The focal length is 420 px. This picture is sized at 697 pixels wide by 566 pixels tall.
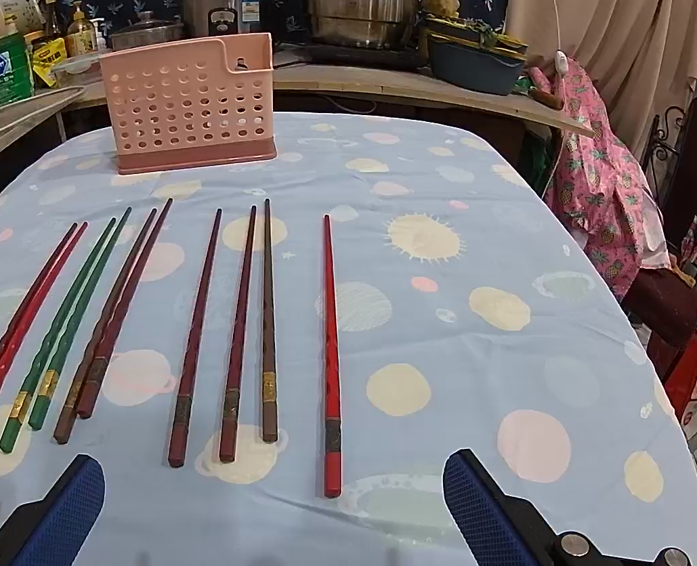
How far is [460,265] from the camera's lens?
0.320 metres

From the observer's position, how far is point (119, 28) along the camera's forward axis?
41.00 inches

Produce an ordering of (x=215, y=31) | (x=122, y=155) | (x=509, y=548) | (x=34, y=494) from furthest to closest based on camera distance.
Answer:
1. (x=215, y=31)
2. (x=122, y=155)
3. (x=34, y=494)
4. (x=509, y=548)

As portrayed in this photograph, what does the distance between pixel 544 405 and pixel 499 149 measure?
2.757 feet

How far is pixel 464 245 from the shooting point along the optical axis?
1.128 feet

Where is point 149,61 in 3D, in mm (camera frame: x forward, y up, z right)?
(357, 238, -191)

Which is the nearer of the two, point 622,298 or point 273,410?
point 273,410

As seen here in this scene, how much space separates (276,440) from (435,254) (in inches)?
7.81

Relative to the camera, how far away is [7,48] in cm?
54.7

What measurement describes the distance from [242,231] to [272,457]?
0.201 meters

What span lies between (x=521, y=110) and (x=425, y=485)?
81.3cm

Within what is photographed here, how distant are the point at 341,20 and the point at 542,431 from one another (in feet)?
3.013

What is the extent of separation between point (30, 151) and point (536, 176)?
109.7cm

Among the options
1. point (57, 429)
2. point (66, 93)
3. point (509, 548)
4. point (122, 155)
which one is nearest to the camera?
point (509, 548)

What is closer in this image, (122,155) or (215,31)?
(122,155)

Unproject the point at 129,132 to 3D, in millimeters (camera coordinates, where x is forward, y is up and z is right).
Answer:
(400, 176, -232)

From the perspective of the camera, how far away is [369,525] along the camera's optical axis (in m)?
0.160

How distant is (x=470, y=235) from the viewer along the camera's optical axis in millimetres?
358

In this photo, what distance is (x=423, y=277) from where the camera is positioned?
0.302 meters

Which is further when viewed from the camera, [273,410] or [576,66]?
[576,66]

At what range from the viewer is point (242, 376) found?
219mm

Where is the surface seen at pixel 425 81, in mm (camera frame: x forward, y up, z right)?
(825, 435, 178)

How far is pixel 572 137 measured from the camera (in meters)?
0.895
